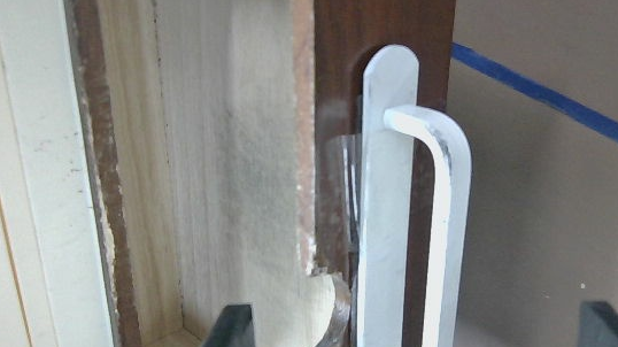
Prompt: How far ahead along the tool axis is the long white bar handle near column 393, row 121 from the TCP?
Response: About 3.8 centimetres along the axis.

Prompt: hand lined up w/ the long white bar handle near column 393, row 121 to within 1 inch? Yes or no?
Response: no

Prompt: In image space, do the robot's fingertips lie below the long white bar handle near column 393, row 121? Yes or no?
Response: Yes.

